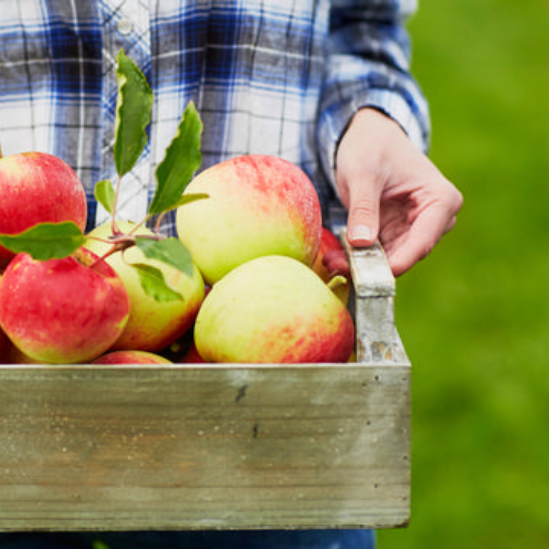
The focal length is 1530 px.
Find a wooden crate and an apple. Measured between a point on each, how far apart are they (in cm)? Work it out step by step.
Wooden crate: at (107, 436), depth ≈ 85.2 cm
Apple: at (273, 316), depth ≈ 88.6 cm
Difference in the image plane ≈ 11.6 cm
Depth difference = 88.6 - 85.2 = 3.4 cm
Distance = √(difference in the image plane² + depth difference²) = √(11.6² + 3.4²) = 12.1 cm
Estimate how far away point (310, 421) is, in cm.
85.1
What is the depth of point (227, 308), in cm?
88.9
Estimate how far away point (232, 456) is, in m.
0.854
